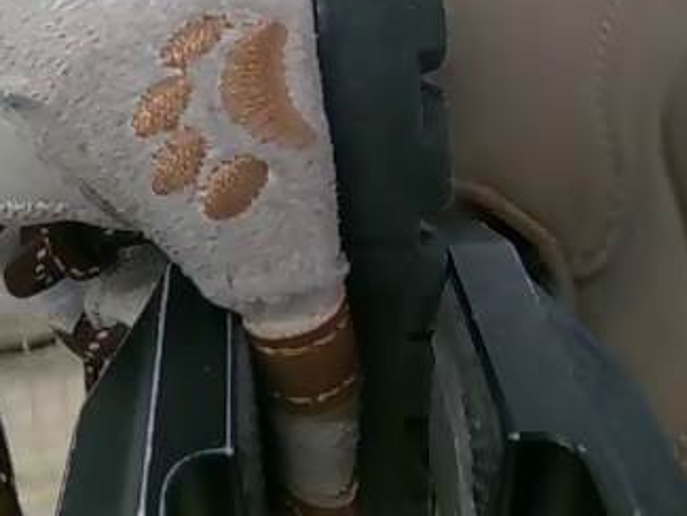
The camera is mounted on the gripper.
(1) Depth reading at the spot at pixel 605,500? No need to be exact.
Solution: 6 cm
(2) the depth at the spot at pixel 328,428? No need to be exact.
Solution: 8 cm
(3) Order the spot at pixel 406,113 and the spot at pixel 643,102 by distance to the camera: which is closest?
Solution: The spot at pixel 406,113
